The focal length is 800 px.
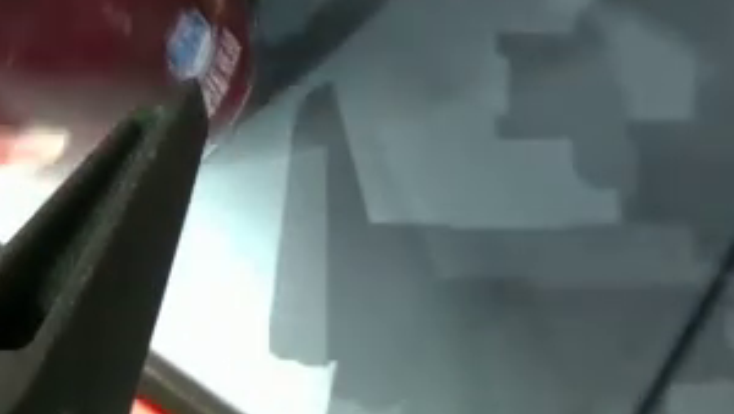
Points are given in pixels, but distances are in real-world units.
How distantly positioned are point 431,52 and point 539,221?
0.048 metres

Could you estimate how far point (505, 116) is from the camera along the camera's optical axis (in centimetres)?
19.0

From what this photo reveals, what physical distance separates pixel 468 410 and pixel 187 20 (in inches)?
4.04

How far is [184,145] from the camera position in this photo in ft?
0.395

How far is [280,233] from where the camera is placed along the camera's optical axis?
19.0 cm

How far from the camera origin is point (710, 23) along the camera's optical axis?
19.0 cm

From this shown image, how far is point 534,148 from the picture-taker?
18.9cm

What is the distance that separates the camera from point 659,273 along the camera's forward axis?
0.184m

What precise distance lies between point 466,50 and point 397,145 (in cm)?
2.9

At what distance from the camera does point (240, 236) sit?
0.190m

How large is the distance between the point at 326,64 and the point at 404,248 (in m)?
0.048

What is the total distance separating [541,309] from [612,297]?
0.056 feet

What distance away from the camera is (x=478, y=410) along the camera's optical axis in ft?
0.599

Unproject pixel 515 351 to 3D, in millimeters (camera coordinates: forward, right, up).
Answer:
(183, 34, -33)

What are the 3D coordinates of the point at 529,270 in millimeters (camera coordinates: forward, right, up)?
(185, 38, -15)

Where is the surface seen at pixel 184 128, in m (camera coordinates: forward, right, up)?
(0.120, -0.026, 0.012)

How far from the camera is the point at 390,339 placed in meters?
0.185

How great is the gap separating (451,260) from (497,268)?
0.011m
